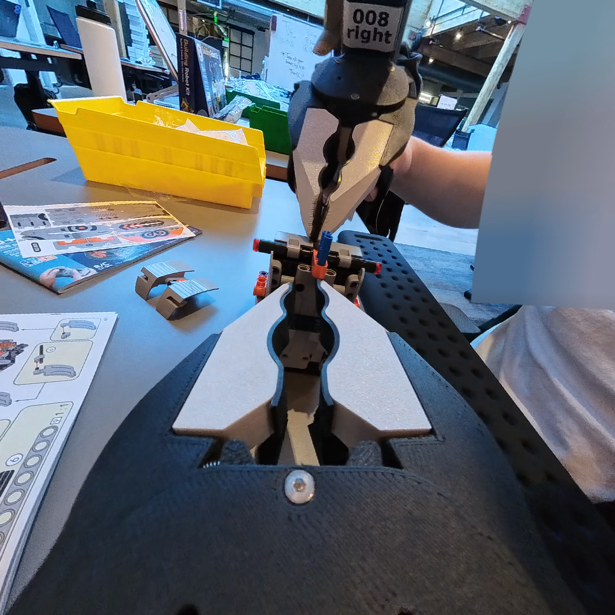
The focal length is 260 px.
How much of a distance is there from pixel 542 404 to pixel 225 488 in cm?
28.6

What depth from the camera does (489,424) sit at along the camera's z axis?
197 mm

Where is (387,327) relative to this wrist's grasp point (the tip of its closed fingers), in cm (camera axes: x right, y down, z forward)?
(8.2, 3.5, 11.2)

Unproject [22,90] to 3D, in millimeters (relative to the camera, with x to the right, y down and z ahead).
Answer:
(-2364, -1803, 2144)

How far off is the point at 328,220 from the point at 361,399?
0.119m

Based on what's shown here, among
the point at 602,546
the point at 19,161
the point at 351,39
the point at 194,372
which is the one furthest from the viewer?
the point at 19,161

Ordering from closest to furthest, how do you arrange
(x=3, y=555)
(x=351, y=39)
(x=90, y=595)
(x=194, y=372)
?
(x=90, y=595) < (x=194, y=372) < (x=3, y=555) < (x=351, y=39)

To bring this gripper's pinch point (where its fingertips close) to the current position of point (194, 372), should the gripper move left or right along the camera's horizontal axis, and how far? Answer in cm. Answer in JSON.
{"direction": "left", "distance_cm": 3.4}

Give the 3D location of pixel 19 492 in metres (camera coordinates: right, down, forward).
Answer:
(-0.137, 0.088, 0.122)

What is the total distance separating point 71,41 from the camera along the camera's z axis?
3014mm

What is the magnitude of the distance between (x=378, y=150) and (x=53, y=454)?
0.856 feet

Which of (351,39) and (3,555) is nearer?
(3,555)

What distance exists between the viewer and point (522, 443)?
0.190m

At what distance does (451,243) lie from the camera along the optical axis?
282.8 centimetres

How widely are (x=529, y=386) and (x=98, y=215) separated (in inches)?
20.91

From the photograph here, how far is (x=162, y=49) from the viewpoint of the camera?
877mm

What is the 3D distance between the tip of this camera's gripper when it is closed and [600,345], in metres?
0.230

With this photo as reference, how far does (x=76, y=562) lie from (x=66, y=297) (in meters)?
0.258

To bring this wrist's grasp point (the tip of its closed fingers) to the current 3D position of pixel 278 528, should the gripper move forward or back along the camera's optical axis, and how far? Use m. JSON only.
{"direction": "back", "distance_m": 0.108}

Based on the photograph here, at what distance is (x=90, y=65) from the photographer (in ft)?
2.036

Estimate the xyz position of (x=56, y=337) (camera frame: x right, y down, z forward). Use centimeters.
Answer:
(-19.1, 2.3, 19.6)

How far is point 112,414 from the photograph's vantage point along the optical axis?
0.165 metres

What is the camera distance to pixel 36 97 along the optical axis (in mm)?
2199

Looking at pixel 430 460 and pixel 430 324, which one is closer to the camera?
pixel 430 460

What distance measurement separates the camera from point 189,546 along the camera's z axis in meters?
0.043

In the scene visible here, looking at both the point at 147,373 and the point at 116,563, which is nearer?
the point at 116,563

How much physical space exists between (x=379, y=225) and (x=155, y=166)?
1178mm
